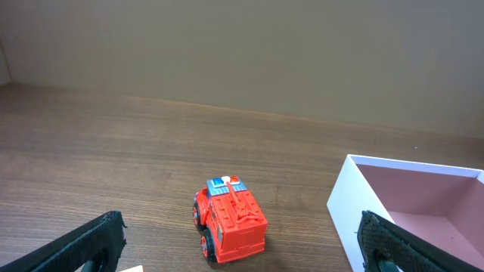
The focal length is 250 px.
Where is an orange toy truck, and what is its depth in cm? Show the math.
Pixel: (229, 218)
Opposite edges: (218, 178), (240, 258)
Size in the image = sqrt((240 - 218)^2 + (258 - 178)^2) = 83 px
Real size: about 8.3 cm
Depth = focal length * real size / size in the image = 250 * 8.3 / 83 = 25.0 cm
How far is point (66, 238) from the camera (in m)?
0.07
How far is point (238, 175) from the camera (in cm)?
39.1
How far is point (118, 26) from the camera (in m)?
0.54
